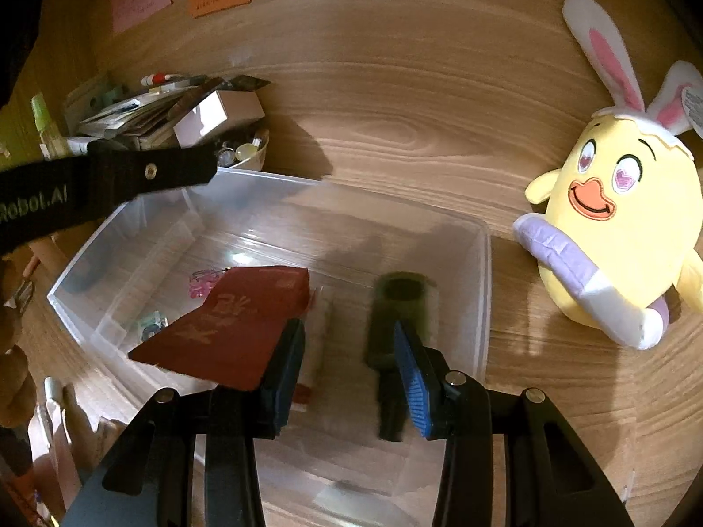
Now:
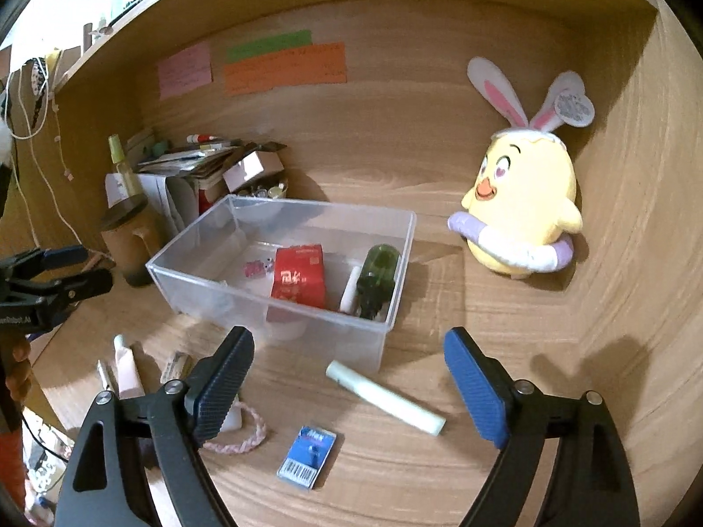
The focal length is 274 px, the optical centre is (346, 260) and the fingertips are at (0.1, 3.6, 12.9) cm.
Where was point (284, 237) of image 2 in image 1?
[257, 222]
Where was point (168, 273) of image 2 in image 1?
[73, 311]
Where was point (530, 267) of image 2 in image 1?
[638, 347]
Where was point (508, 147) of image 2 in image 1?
[637, 142]
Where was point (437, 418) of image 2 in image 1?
out of view
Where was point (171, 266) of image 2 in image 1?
[82, 288]
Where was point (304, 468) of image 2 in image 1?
out of view
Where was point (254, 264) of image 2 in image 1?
[205, 278]
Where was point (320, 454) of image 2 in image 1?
out of view
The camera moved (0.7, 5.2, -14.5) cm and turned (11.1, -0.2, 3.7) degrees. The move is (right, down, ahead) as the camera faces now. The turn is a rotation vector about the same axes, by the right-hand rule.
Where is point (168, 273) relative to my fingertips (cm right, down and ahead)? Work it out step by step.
In image 1: (73, 311)
Lens distortion: too large to triangulate
Depth by eye ~ 23.1 cm
Right of the camera ~ -17.8 cm
Down from the camera ~ 1.3 cm
Offset = (right, down, depth) - fingertips = (-17.8, 1.3, 23.1) - (0.1, 3.6, 12.9) = (-17.9, -2.3, 10.2) cm
Would closing now pinch that exact spot? no
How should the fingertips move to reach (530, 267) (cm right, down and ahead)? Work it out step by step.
In image 1: (638, 347)
Lens distortion: too large to triangulate
Depth by eye ~ 22.4 cm
Right of the camera ~ 18.0 cm
Down from the camera ~ 0.7 cm
Offset = (right, down, depth) - fingertips = (18.0, 0.7, 22.4) - (0.1, 3.6, 12.9) = (17.9, -2.9, 9.5) cm
Would closing now pinch that exact spot? no
